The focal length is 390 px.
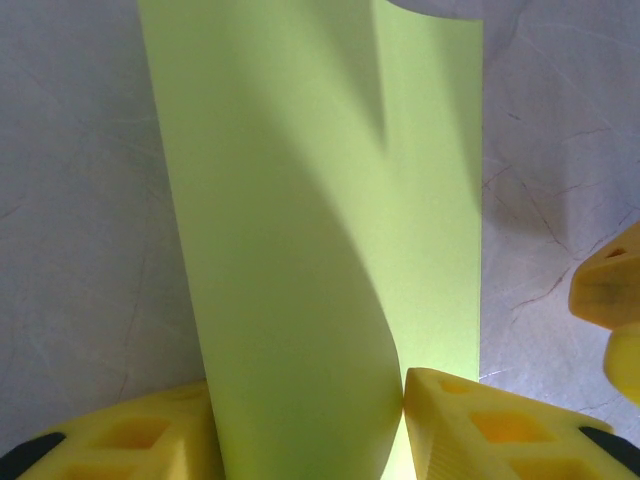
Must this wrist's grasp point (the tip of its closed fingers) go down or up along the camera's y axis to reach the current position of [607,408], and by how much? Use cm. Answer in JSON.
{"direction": "down", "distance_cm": 3.7}

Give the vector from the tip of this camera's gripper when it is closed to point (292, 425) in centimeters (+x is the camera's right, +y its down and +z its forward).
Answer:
(-0.5, 0.1, -1.7)

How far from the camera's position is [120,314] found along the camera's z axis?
0.08 meters

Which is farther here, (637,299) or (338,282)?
(637,299)

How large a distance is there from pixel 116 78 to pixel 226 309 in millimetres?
45

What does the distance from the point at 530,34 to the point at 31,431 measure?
150 millimetres

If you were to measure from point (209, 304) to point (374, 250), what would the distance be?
0.04m

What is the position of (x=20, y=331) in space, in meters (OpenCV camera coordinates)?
(-0.053, 0.016, 0.070)

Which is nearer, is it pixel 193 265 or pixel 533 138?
pixel 193 265

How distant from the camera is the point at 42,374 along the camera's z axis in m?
0.07

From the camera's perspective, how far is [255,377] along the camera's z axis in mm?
73

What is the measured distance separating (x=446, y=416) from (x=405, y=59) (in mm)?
75

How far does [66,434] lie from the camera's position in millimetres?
64

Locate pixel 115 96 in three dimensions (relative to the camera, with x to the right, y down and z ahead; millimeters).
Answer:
(-35, -26, 69)

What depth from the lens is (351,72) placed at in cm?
8.0

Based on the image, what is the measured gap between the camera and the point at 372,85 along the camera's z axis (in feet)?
0.27

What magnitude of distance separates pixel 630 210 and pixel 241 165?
152 millimetres

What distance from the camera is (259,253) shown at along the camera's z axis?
0.234 feet

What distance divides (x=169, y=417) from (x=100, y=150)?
4.9 cm

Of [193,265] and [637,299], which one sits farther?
[637,299]

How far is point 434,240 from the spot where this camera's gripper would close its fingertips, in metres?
0.05

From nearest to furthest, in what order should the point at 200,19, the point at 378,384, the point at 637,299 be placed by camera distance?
the point at 200,19 < the point at 378,384 < the point at 637,299

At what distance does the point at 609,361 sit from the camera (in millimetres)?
90

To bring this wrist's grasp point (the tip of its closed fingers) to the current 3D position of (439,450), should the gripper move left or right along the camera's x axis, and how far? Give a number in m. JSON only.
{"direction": "right", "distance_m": 0.022}

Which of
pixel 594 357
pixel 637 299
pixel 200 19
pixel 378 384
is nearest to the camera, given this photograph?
pixel 200 19

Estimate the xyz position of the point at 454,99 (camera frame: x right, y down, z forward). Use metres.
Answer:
(0.036, -0.036, 0.099)

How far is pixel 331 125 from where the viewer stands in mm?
78
